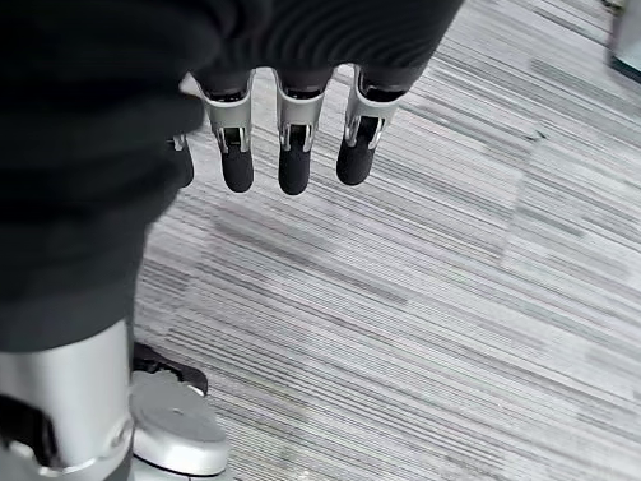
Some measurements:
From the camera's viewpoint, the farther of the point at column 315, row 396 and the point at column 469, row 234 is the point at column 469, row 234.
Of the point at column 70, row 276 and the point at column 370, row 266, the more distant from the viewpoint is the point at column 370, row 266.
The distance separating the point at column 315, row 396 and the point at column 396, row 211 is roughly 31.7 cm.
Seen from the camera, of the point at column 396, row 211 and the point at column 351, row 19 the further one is the point at column 396, row 211.
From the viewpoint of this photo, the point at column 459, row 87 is 76.7 cm away.
